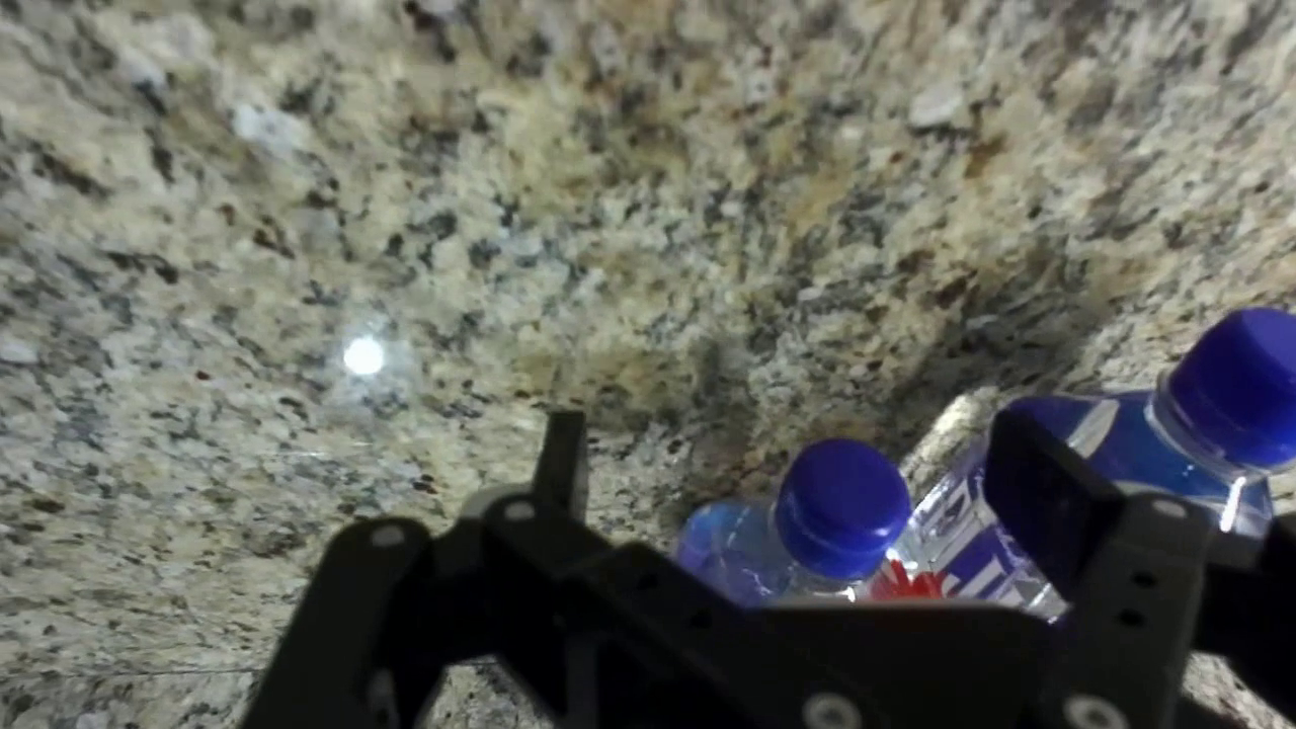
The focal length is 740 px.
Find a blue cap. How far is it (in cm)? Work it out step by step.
Position in the image: (1230, 383)
Edge pixels: (1231, 313), (1231, 462)
Apparent size = 462 - 313 = 149 px
Physical size ~ 3.2 cm
Distance = focal length * physical size / apparent size = 740 * 3.2 / 149 = 15.9 cm
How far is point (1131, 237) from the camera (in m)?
0.170
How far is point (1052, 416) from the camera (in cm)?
19.1
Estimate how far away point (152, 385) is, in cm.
18.1
